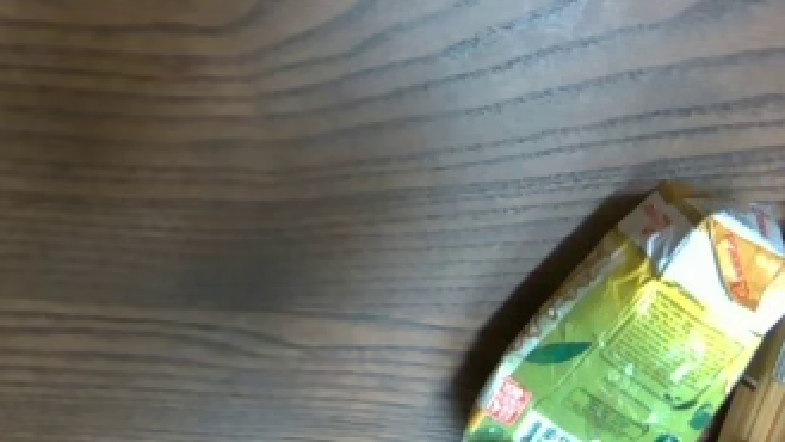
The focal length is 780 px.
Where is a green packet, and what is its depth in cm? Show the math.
Location: (623, 364)
Edge pixels: (539, 313), (697, 437)
Size in the image = √((697 − 539)² + (437 − 313)²) = 201 px
Real size ≈ 6.4 cm
Depth = focal length × real size ÷ size in the image = 780 × 6.4 ÷ 201 = 24.8 cm
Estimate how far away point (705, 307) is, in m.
0.23
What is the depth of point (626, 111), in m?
0.26
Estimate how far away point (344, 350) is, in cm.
29.1
